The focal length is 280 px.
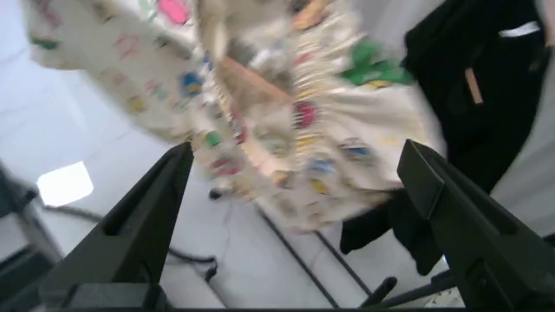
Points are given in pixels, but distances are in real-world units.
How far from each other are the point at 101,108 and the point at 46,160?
323 millimetres

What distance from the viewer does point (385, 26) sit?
1107 mm

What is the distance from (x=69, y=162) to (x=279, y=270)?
3.093 ft

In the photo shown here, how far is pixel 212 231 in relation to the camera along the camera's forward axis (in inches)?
44.24

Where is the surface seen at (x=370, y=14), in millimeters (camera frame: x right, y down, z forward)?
(381, -561, 1135)

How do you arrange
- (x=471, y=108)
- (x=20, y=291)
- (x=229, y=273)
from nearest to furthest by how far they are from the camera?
(x=20, y=291)
(x=471, y=108)
(x=229, y=273)

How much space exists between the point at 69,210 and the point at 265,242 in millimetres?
743

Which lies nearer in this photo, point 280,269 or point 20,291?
point 20,291

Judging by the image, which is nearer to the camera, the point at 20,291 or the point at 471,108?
the point at 20,291

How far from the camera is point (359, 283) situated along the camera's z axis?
111.3 cm

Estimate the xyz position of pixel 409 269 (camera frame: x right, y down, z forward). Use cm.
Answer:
(55.6, 47.9, 116.8)

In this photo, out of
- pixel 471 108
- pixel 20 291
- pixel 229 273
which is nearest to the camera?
pixel 20 291

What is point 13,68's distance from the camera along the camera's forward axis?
1324mm

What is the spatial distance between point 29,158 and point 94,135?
0.782ft

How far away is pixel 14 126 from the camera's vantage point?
3.814 ft

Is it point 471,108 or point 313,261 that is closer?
point 471,108

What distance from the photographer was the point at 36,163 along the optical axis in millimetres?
1098

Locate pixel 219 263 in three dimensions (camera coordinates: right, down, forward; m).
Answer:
(-0.211, 0.415, 1.065)

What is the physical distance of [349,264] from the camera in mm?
1146

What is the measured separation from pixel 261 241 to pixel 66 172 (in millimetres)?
818

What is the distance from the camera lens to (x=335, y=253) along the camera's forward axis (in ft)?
3.812

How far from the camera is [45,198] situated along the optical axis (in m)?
1.037

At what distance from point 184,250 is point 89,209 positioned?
38.6 cm
